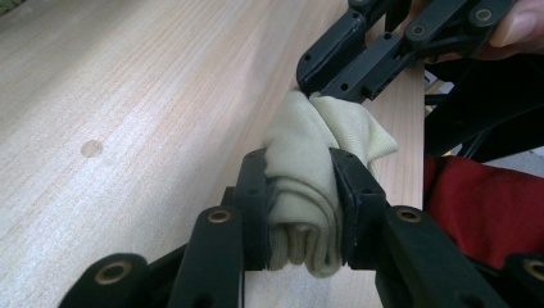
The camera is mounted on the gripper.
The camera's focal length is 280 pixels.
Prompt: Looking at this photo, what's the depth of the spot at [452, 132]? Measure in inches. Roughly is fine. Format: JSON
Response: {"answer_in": 15}

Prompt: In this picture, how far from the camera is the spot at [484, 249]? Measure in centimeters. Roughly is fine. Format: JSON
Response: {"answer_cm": 21}

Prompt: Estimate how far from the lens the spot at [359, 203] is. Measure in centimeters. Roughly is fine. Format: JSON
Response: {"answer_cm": 7}

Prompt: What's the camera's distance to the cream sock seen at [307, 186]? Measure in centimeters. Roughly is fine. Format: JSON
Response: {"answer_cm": 8}

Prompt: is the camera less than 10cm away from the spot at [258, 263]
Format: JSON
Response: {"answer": true}

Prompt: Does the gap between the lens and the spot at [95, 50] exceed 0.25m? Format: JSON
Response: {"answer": false}

